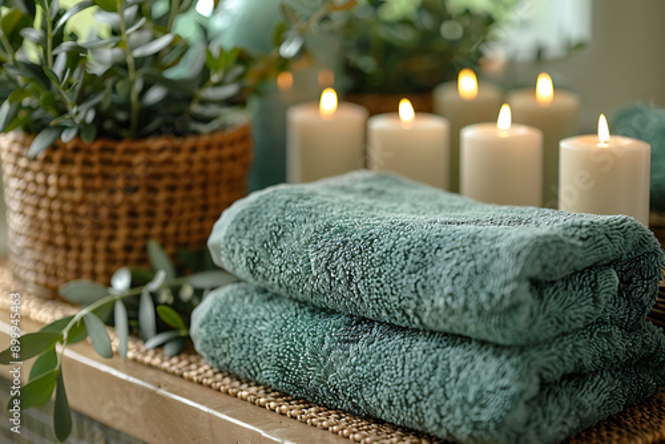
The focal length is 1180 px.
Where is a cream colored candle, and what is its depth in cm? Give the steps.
Location: (549, 122)
Edges: (541, 73), (555, 206)
Apparent size = sqrt((555 - 541)**2 + (206 - 73)**2) = 134 px
True size ~ 11.7 cm
Distance from the camera = focal length * true size / apparent size = 1180 * 11.7 / 134 = 103.0 cm
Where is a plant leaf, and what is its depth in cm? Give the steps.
Location: (121, 327)
Edges: (120, 299), (124, 359)
Apparent size = sqrt((124 - 120)**2 + (359 - 299)**2) = 60 px
True size ~ 4.5 cm
Distance from the camera = focal length * true size / apparent size = 1180 * 4.5 / 60 = 88.5 cm
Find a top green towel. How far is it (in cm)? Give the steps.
Location: (440, 259)
Edges: (213, 231), (656, 283)
Apparent size = sqrt((656 - 213)**2 + (283 - 231)**2) = 446 px
True size ~ 28.1 cm
Distance from the camera = focal length * true size / apparent size = 1180 * 28.1 / 446 = 74.3 cm
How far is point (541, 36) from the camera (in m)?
1.094
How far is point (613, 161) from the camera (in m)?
0.840
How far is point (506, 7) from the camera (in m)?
1.128
